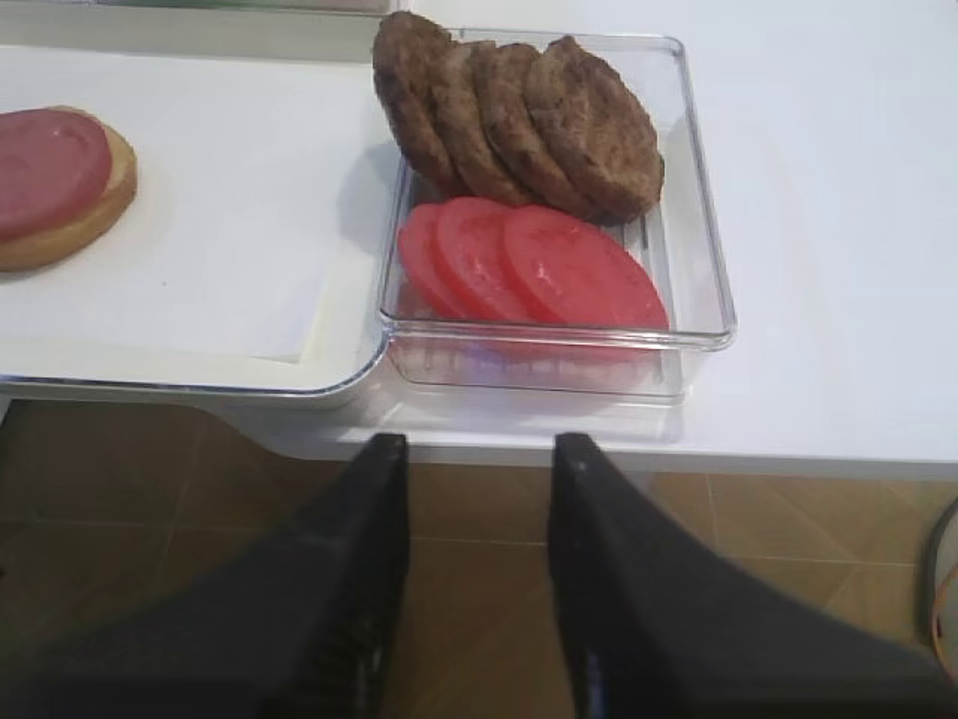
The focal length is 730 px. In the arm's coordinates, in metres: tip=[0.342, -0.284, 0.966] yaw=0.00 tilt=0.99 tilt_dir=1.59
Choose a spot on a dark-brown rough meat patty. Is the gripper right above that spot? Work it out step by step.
Dark-brown rough meat patty: at (596, 131)
Where the gripper would land: (493, 673)
Gap right in the picture ~ 0.052 m
Gap up in the picture ~ 0.227 m
Picture right, in the arm's axes = (cos(yaw), sin(yaw)) = (cos(0.00), sin(0.00)) = (1.000, 0.000)
Picture up, in the arm's axes = (-sin(yaw), cos(yaw)) = (0.000, 1.000)
Move = gap right * picture right + gap up * picture up = 0.052 * (1.000, 0.000) + 0.227 * (0.000, 1.000) = (0.052, 0.227) m
Goal = tip + move = (0.342, -0.284) + (0.052, 0.227) = (0.394, -0.057) m
Length of the move = sqrt(0.052**2 + 0.227**2) = 0.233 m
Lined up (within 0.02 m)? 0.233 >= 0.02, so no
